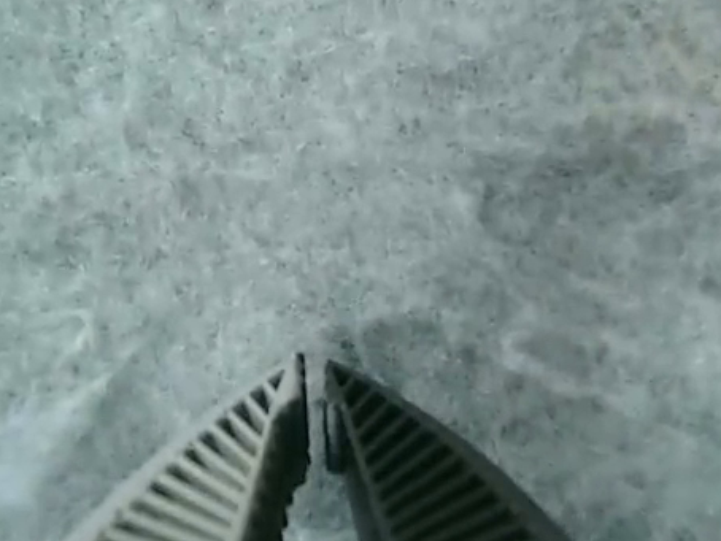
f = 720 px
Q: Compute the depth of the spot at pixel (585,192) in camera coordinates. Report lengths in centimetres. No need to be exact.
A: Maybe 15 cm.
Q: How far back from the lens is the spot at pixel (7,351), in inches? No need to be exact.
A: I'd say 6 in.
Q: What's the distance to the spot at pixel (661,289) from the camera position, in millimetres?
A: Its depth is about 144 mm.
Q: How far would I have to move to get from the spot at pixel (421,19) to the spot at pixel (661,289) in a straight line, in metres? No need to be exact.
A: Somewhere around 0.08 m.
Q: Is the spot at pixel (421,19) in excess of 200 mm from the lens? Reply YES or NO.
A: NO.
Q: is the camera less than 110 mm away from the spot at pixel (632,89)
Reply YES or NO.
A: NO.
